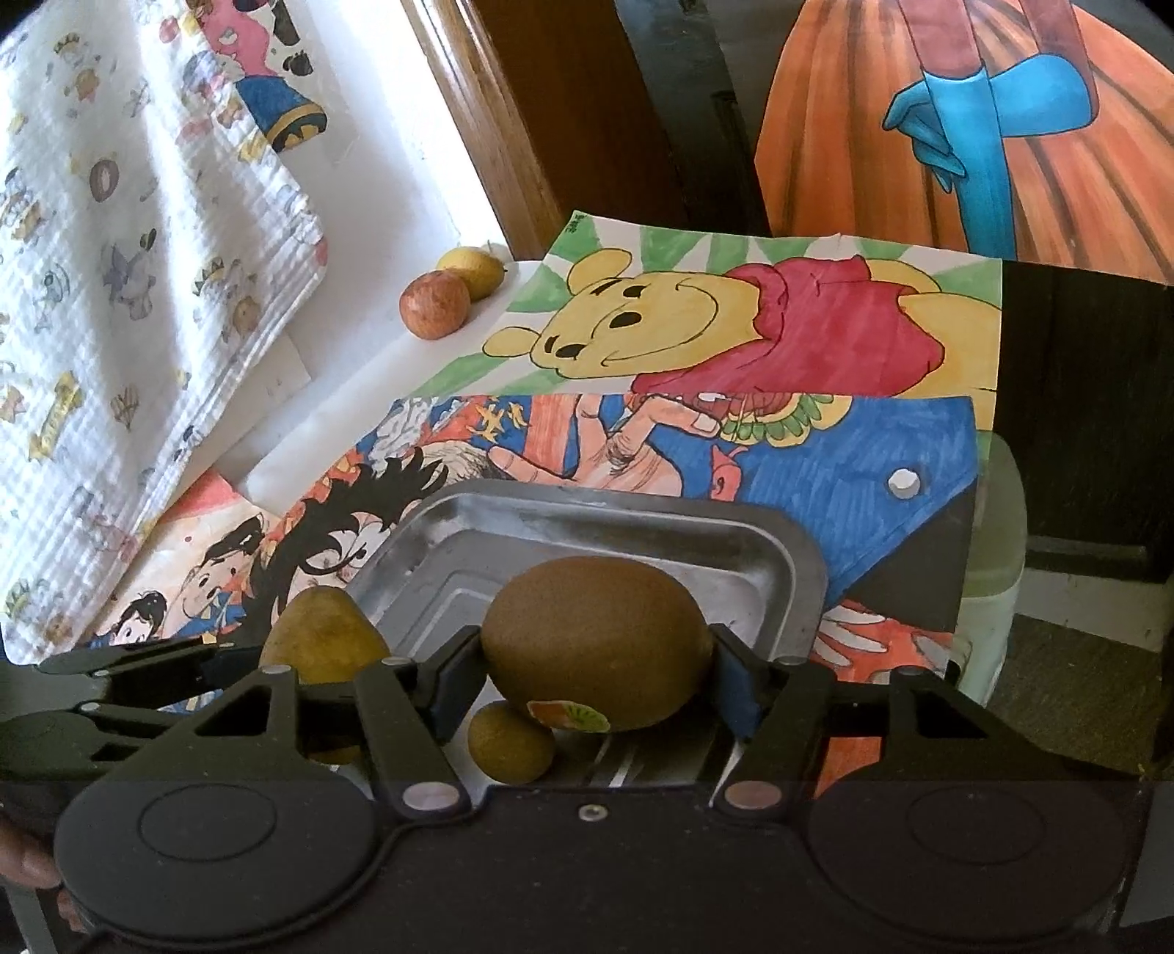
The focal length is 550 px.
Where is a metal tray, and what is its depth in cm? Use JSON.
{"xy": [752, 568], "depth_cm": 17.7}
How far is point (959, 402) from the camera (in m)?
0.151
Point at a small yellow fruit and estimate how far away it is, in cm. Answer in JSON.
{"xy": [483, 273], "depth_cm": 48.7}
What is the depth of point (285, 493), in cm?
36.9
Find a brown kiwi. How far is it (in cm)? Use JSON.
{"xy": [596, 637], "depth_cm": 11.2}
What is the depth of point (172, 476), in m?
0.351
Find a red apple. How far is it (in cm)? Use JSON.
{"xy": [434, 306], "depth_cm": 44.5}
